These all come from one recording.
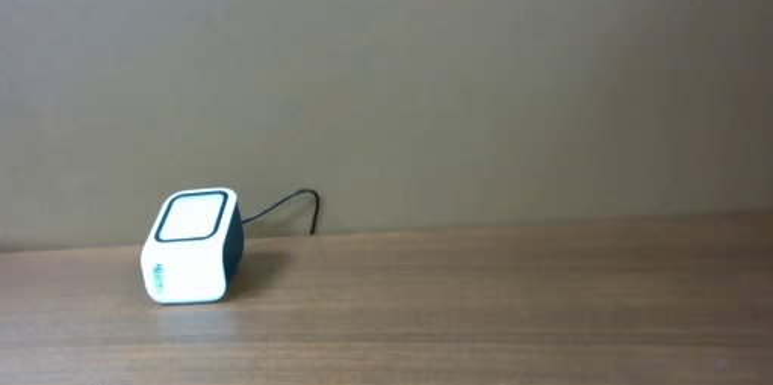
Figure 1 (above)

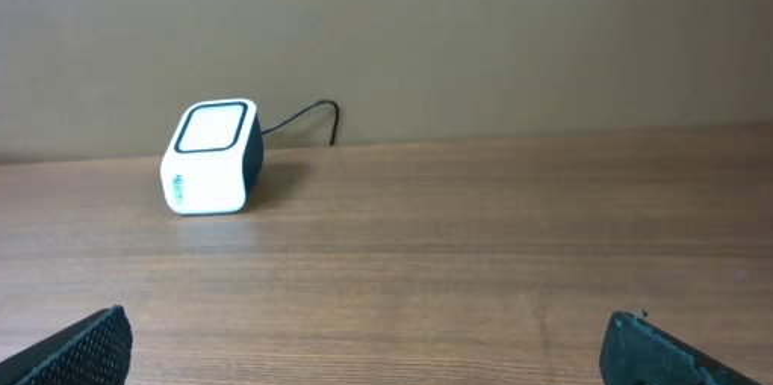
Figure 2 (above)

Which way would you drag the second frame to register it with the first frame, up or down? down
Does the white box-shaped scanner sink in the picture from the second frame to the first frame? yes
